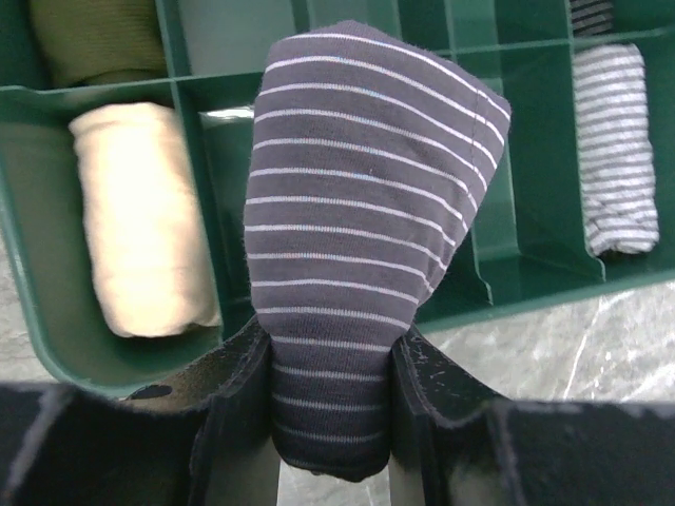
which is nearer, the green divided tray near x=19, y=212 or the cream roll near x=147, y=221 the green divided tray
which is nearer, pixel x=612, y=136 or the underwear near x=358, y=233 the underwear near x=358, y=233
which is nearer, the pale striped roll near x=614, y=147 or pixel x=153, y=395 pixel x=153, y=395
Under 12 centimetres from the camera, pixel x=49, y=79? no
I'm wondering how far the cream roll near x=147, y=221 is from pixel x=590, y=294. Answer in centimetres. about 20.3 centimetres
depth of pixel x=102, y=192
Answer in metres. about 0.201 metres
